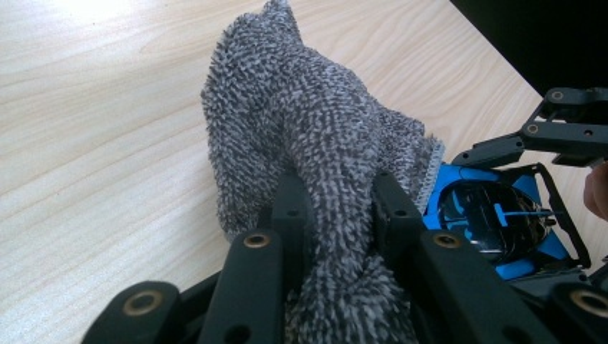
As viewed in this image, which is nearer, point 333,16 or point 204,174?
point 204,174

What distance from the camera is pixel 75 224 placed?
15.4 cm

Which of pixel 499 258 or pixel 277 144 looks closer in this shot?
pixel 277 144

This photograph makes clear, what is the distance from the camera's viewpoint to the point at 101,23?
203 mm

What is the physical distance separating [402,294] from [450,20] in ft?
1.37

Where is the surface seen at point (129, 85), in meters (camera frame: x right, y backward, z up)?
(-0.109, -0.193, 0.054)

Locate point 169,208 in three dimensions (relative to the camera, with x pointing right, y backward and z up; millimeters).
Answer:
(-75, -174, -20)

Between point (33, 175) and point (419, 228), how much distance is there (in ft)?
0.60

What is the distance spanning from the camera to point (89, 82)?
18.5 cm

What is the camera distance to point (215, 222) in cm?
18.0

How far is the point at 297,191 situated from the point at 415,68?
0.921ft

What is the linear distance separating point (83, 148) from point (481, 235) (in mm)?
214

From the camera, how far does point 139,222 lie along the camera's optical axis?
6.49 inches

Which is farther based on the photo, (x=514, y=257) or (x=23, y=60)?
(x=23, y=60)

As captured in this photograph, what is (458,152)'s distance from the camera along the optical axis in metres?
0.29

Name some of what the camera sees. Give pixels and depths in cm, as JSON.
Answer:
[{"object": "bunched grey knitted cloth", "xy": [316, 135], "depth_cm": 9.0}]

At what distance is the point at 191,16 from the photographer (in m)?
0.23

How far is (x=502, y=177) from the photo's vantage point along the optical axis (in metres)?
0.18
